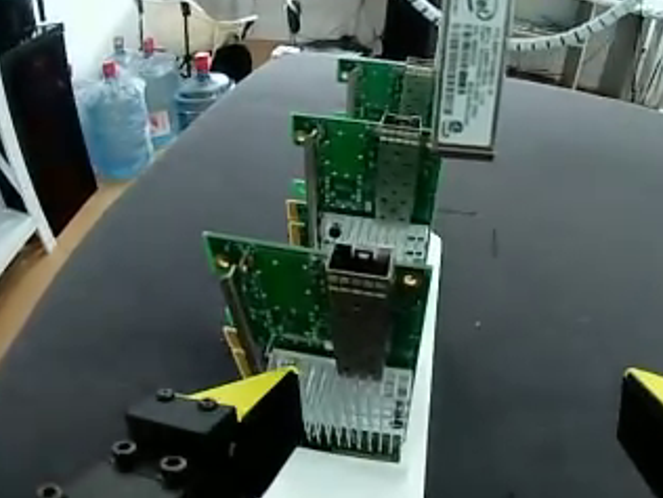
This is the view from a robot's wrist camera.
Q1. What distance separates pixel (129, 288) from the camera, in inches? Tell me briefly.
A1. Looking through the camera, pixel (129, 288) is about 12.3 inches away.

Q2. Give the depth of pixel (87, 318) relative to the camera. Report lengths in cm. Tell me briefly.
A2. Pixel (87, 318) appears at a camera distance of 29.0 centimeters.

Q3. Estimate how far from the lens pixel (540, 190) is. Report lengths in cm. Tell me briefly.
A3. Pixel (540, 190) is at a depth of 39.3 centimeters.

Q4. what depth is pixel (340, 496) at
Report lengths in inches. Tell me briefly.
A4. The distance between the lens and pixel (340, 496) is 7.9 inches.

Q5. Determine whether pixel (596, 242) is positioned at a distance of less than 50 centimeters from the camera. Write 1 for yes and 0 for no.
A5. 1

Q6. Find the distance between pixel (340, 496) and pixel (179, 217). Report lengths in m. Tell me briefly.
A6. Pixel (340, 496) and pixel (179, 217) are 0.265 meters apart.

